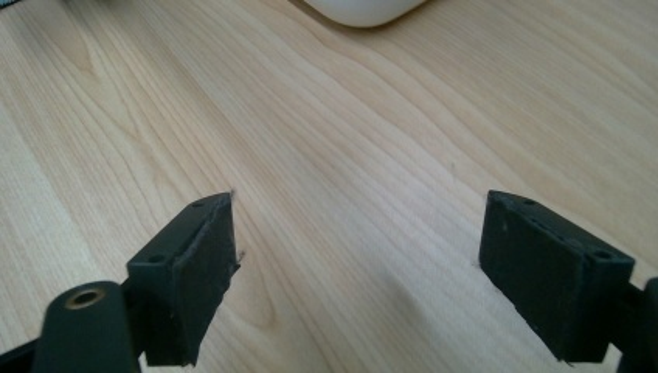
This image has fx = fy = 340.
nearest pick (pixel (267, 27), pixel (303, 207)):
pixel (303, 207)
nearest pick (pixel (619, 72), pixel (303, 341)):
pixel (303, 341)
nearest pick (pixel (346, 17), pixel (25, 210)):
pixel (25, 210)
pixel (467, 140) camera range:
16.4 cm
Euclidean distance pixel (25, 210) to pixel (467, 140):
19.5 cm
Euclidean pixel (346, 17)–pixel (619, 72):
15.8 cm
